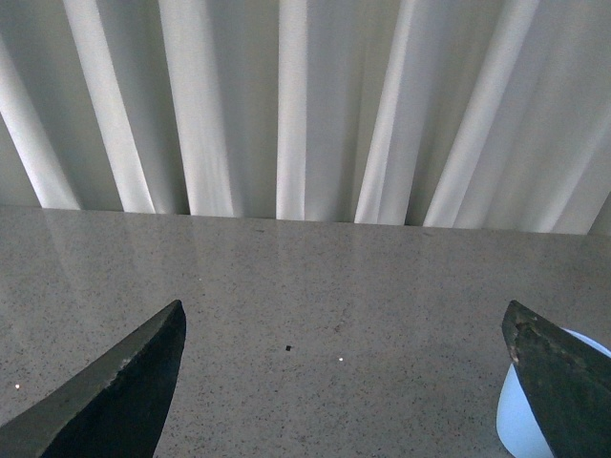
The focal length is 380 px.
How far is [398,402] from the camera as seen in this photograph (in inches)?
14.40

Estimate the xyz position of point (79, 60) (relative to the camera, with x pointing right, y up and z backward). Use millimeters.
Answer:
(-322, 249, -539)

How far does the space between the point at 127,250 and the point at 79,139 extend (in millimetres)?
219

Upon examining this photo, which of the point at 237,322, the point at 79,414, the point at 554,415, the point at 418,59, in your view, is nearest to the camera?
the point at 79,414

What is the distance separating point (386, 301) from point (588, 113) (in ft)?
1.300

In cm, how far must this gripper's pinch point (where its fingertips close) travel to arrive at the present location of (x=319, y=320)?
36.1

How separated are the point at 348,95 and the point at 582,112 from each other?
0.332 metres

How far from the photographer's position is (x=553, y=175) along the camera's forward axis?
0.599 metres

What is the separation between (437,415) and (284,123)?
0.410 meters

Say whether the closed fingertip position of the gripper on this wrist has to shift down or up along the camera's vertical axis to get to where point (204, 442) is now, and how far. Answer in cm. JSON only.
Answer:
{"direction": "down", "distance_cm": 15.8}

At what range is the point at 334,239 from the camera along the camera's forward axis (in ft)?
1.991

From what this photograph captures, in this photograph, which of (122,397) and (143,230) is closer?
(122,397)

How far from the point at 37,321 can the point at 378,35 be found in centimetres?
56.0

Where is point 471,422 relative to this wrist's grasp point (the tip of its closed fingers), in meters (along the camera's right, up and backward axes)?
(0.145, -0.152, -0.249)

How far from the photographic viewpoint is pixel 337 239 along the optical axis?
0.607 meters

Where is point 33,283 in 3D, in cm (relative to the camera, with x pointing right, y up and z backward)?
(-35.5, -6.4, -49.4)

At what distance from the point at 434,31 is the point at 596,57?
0.725 feet

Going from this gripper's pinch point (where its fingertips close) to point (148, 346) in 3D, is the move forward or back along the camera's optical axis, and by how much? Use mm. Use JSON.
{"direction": "back", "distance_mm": 23}

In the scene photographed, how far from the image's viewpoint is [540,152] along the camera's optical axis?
58.7cm

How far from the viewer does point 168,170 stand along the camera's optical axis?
2.098 ft

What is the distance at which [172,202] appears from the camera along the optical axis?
2.193 feet

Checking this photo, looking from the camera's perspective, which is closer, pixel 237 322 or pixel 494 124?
pixel 237 322

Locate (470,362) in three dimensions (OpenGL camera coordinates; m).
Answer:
(0.178, -0.137, -0.408)

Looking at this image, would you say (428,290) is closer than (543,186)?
Yes

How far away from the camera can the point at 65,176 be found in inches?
25.22

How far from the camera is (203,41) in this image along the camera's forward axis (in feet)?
1.613

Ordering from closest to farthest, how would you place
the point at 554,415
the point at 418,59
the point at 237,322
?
1. the point at 554,415
2. the point at 237,322
3. the point at 418,59
